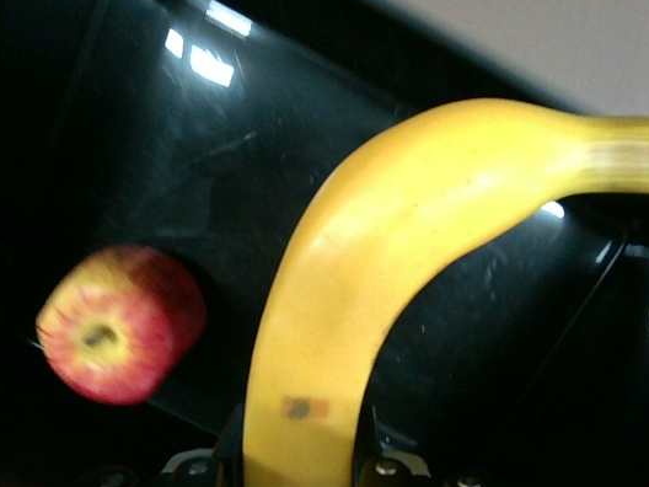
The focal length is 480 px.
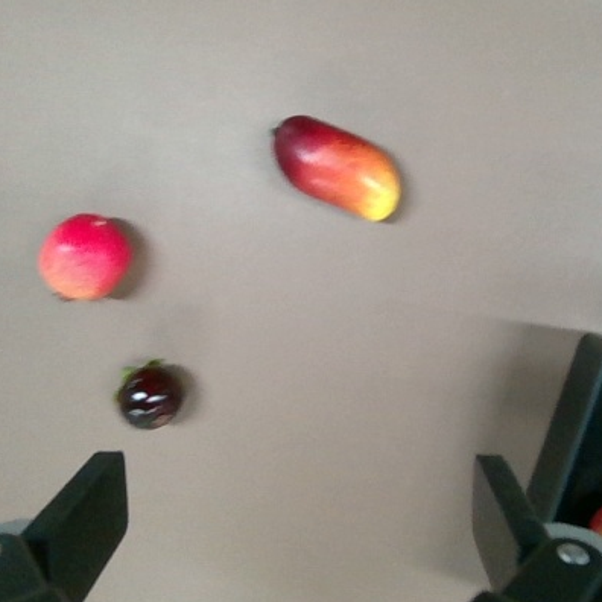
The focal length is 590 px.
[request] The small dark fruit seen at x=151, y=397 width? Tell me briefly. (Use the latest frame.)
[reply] Roughly 2.3 inches.
